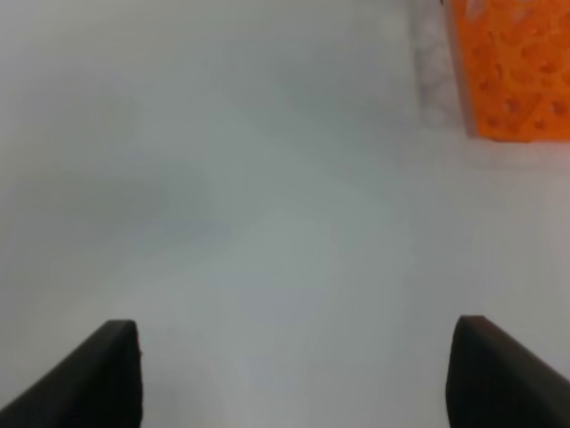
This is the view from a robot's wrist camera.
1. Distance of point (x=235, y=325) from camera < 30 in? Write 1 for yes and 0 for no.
1
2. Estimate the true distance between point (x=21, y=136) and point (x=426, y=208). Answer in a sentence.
The real-world distance between point (x=21, y=136) and point (x=426, y=208) is approximately 10.8 in.
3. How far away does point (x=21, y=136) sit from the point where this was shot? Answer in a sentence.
The depth of point (x=21, y=136) is 16.1 in.
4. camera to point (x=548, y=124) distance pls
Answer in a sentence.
Point (x=548, y=124) appears at a camera distance of 17.1 in.
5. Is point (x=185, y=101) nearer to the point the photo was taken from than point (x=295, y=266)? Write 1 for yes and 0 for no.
0
